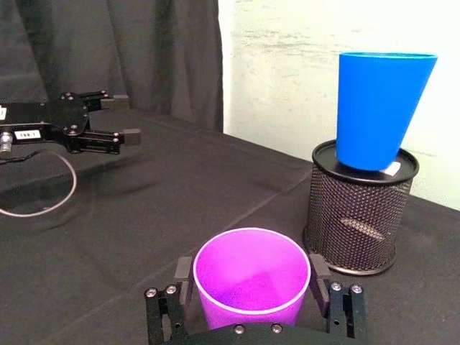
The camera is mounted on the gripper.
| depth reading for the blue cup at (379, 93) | 18.6 centimetres |
